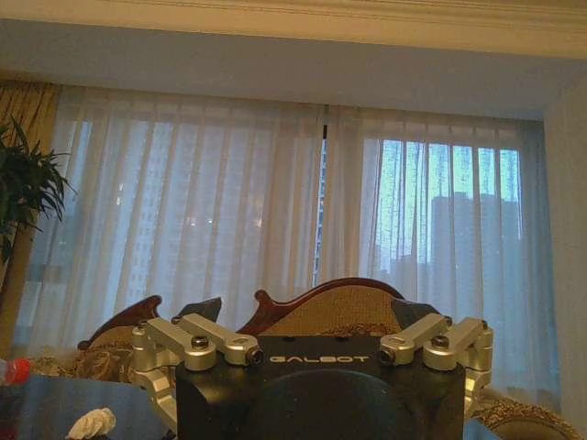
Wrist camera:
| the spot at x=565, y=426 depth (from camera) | 0.92 m. |
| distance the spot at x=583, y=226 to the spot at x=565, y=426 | 1.26 m. |
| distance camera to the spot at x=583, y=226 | 1.78 m. |
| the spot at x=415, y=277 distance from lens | 2.49 m. |
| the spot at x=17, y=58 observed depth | 2.26 m. |
